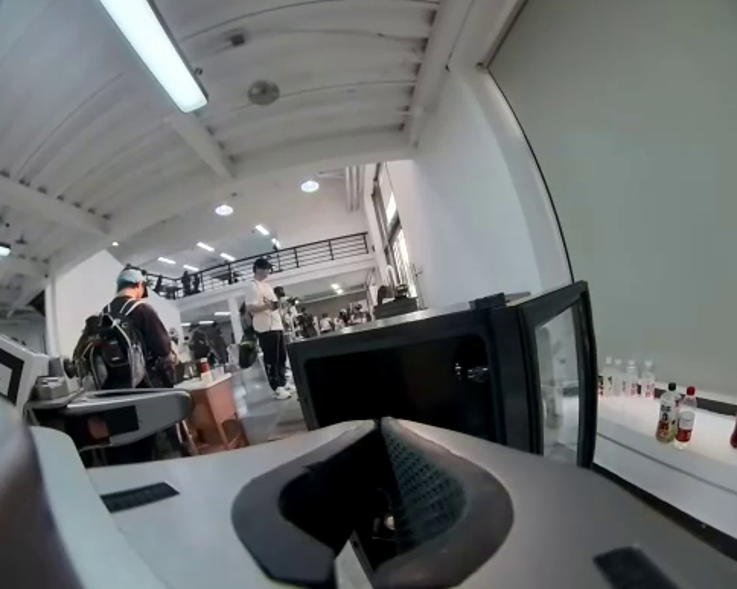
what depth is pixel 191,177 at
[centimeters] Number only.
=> 224.0
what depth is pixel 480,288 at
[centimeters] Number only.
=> 178.5
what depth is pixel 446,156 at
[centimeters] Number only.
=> 183.6
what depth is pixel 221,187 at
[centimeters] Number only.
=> 227.7
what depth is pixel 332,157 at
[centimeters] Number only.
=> 238.0
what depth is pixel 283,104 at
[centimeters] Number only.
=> 174.2
